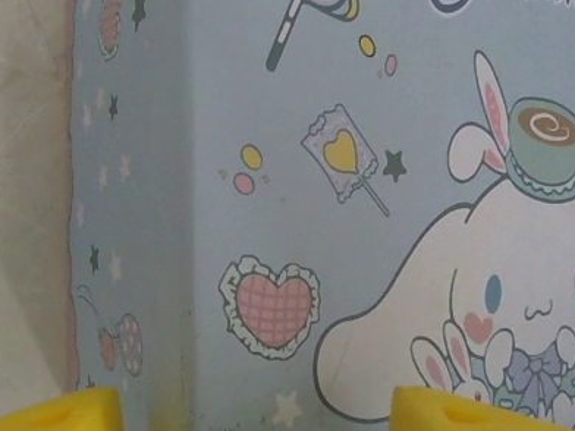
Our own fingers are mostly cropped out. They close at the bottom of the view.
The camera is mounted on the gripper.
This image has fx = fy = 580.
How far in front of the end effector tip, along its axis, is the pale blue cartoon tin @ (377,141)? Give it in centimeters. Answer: ~2.6cm
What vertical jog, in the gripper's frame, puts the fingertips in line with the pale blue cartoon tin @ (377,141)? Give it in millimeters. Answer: Up: 38mm
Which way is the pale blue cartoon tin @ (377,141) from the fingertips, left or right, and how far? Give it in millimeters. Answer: Right: 21mm
